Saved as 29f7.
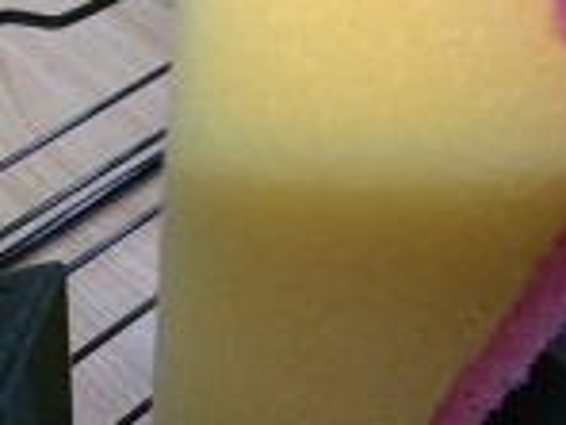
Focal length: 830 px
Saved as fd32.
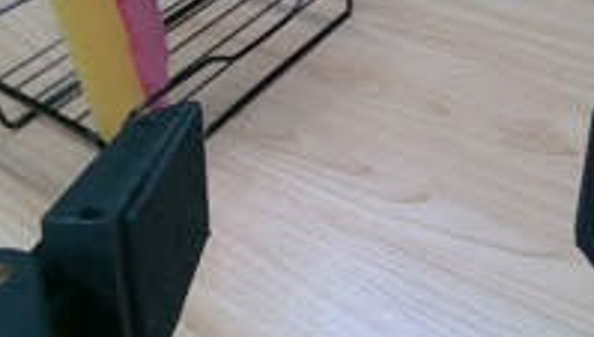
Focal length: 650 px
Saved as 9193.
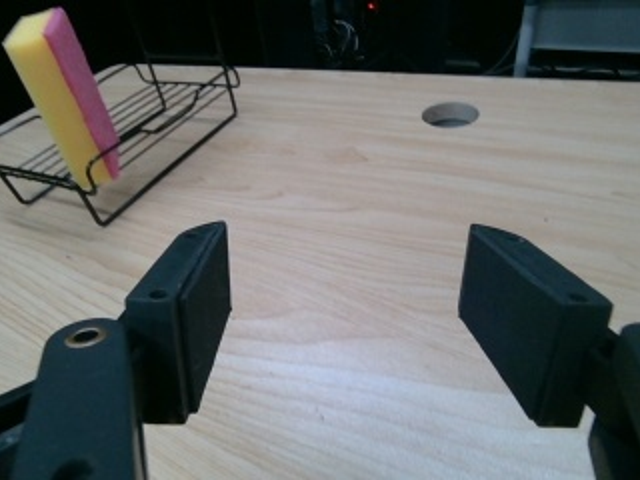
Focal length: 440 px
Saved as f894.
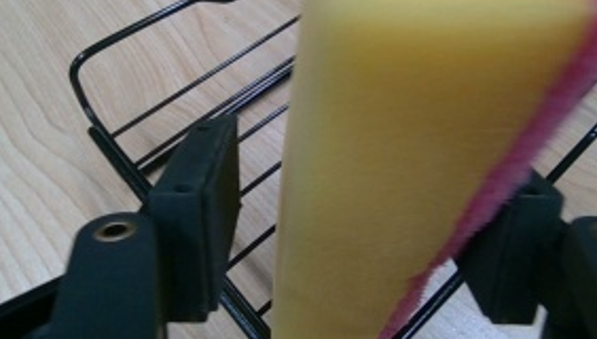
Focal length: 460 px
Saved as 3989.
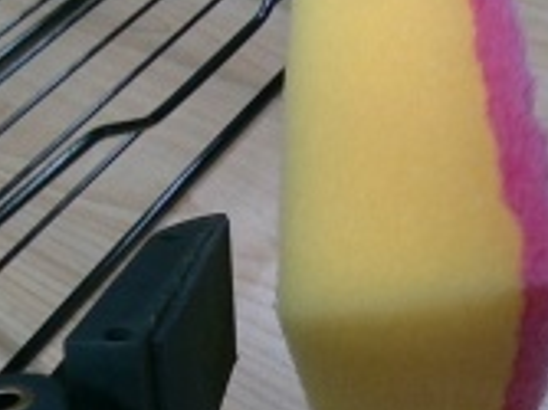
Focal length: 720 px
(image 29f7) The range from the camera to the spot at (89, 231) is 22.3cm.
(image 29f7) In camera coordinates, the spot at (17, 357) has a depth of 7.9cm.
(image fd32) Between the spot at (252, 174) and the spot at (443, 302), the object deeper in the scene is the spot at (252, 174).
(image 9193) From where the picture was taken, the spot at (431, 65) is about 164.3cm away.
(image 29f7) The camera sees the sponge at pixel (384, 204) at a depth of 4.9cm.
